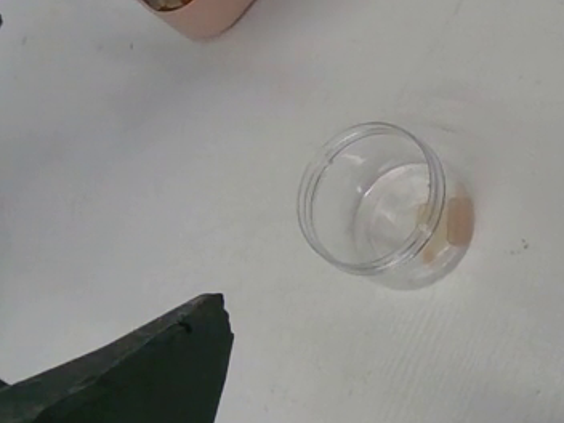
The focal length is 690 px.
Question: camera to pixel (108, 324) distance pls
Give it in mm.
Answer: 522 mm

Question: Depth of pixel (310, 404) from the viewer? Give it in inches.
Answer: 16.3 in

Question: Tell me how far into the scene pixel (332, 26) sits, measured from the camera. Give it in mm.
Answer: 500 mm

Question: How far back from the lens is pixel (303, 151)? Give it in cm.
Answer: 47.8 cm

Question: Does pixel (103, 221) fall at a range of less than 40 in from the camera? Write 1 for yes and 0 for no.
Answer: 1

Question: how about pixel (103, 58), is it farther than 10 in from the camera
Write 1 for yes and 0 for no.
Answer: 1

